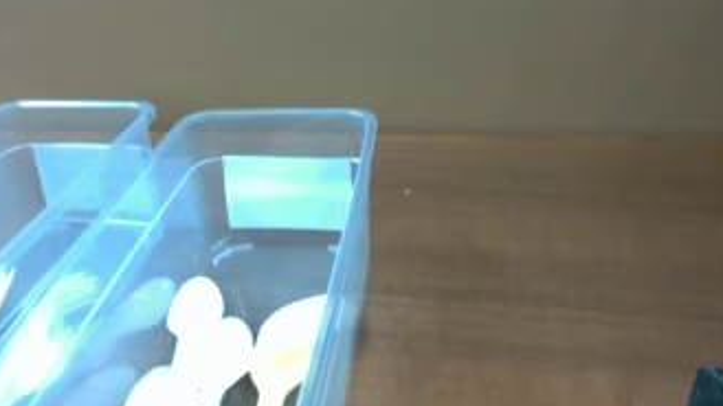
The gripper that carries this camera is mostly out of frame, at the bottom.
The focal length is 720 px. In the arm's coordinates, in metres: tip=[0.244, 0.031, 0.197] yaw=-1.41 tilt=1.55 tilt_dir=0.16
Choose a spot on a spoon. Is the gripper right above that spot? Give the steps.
Spoon: at (293, 325)
Where the gripper would land: below the picture
Offset right in the picture ≈ -0.041 m
Offset up in the picture ≈ 0.247 m
Picture right, in the arm's axes = (cos(yaw), sin(yaw)) = (cos(-1.41), sin(-1.41)) = (0.160, -0.987)
Picture up, in the arm's axes = (-sin(yaw), cos(yaw)) = (0.987, 0.160)
Move = offset right × picture right + offset up × picture up = -0.041 × (0.160, -0.987) + 0.247 × (0.987, 0.160) = (0.237, 0.080) m
New position = tip + move = (0.244, 0.031) + (0.237, 0.080) = (0.481, 0.111) m
Distance to move = √(0.237² + 0.080²) = 0.250 m
Lined up (within 0.02 m)? 0.250 ≥ 0.02, so no
